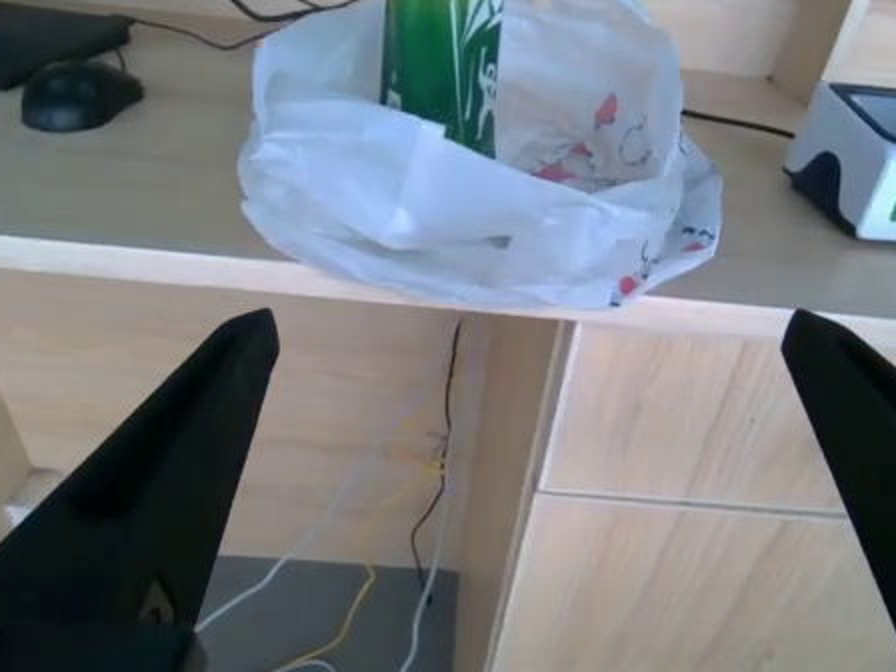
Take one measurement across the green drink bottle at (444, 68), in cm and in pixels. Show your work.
True size ≈ 5.9 cm
Edges: (383, 65), (497, 71)
Size in the image = sqrt((497 - 383)^2 + (71 - 65)^2) = 114 px
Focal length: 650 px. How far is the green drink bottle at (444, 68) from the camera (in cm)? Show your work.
Depth = focal length * true size / size in the image = 650 * 5.9 / 114 = 33.6 cm
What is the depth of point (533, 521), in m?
0.425
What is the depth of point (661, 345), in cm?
34.7
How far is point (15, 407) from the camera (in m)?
0.984
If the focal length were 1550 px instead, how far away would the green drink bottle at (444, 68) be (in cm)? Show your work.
Depth = focal length * true size / size in the image = 1550 * 5.9 / 114 = 80.2 cm
